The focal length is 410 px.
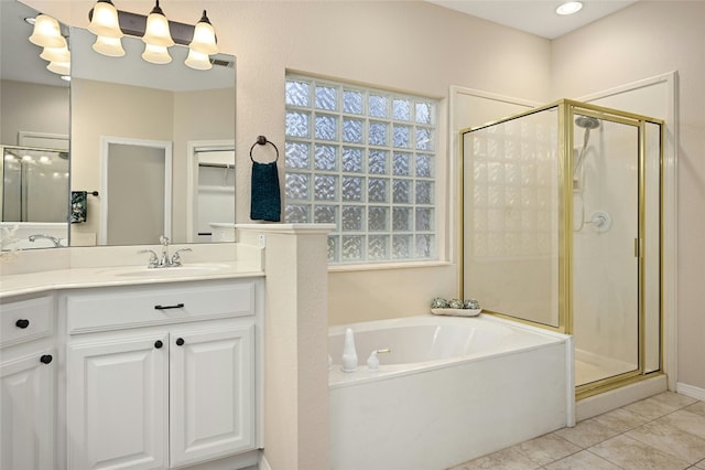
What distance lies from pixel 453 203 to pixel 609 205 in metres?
1.00

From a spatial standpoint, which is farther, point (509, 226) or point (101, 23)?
point (509, 226)

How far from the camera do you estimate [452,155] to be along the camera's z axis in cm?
297

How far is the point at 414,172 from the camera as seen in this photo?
2938 millimetres

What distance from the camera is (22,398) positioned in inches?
54.4

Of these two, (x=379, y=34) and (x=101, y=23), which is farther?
(x=379, y=34)

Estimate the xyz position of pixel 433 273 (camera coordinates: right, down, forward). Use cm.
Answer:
(57, 27, 291)

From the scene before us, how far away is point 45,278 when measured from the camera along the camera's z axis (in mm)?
1635

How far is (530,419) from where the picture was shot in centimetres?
213

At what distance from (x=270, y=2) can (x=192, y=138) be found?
91 centimetres

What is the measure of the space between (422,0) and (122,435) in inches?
119

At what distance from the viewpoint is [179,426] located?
1.67 meters

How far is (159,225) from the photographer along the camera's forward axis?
7.11ft

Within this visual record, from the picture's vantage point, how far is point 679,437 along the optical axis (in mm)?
2143

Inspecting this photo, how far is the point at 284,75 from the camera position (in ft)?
7.93

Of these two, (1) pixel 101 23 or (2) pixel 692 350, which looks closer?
(1) pixel 101 23

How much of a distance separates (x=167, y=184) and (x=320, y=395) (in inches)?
54.4

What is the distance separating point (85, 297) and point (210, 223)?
0.82 meters

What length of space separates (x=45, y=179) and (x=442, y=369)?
2001mm

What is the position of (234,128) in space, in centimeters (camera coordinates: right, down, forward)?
(-65, -59, 227)

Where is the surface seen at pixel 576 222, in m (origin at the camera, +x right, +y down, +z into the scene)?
(1.38, -0.08, 2.54)

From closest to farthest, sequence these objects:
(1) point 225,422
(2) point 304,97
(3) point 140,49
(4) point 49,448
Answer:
1. (4) point 49,448
2. (1) point 225,422
3. (3) point 140,49
4. (2) point 304,97

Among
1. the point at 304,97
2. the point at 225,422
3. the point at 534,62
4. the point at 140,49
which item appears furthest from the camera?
the point at 534,62
